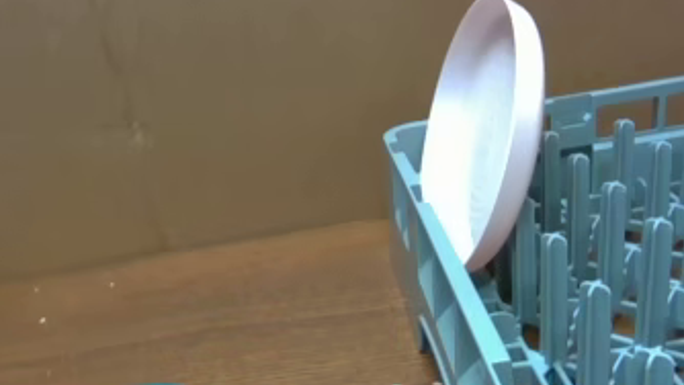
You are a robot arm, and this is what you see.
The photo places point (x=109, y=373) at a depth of 0.450 metres.
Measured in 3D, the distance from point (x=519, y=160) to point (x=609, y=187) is 0.081 metres.
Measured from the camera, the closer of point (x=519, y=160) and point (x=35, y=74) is point (x=519, y=160).
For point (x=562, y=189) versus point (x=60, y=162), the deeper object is point (x=60, y=162).
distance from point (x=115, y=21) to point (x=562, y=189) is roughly 0.381 metres
